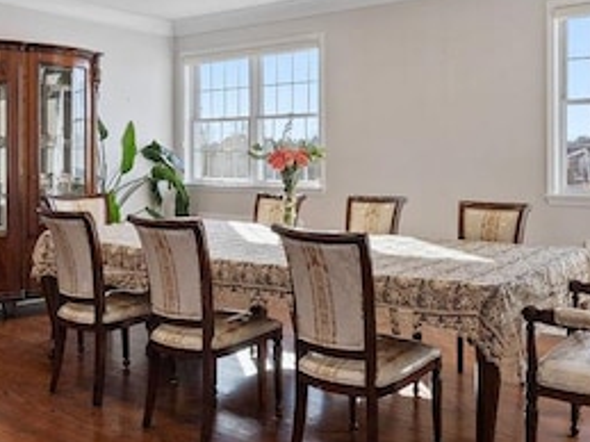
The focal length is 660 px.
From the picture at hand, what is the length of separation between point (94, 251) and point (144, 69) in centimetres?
385

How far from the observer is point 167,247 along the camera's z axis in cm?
318

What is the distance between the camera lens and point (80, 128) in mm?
6105

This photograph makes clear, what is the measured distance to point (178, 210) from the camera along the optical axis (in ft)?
22.9

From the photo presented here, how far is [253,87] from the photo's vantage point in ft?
21.7

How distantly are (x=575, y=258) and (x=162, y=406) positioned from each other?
2.24m

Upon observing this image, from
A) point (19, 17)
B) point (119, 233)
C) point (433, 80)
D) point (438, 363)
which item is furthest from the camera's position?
point (19, 17)

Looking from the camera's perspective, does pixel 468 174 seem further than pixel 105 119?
No

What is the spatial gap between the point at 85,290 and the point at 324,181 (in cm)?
271

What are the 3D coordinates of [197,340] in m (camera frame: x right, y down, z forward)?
(-0.42, 0.54, 3.23)

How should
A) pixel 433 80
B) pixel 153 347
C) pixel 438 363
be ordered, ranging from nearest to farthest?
pixel 438 363
pixel 153 347
pixel 433 80

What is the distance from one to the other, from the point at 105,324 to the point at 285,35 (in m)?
3.48

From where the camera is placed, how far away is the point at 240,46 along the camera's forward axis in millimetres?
6590

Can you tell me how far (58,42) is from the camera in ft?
20.6

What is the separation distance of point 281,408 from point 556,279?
1530 mm

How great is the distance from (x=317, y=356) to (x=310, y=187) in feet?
11.3

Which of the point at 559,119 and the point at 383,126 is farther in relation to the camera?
the point at 383,126

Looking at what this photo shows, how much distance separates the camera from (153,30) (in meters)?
7.03

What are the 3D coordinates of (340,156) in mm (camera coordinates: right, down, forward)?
(428, -584, 5840)

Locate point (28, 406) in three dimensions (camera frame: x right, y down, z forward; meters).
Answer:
(-1.31, 0.93, 3.80)

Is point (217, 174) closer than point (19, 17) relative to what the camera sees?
No

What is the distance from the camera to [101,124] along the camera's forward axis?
21.7ft

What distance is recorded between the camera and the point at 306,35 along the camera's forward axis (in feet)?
19.7
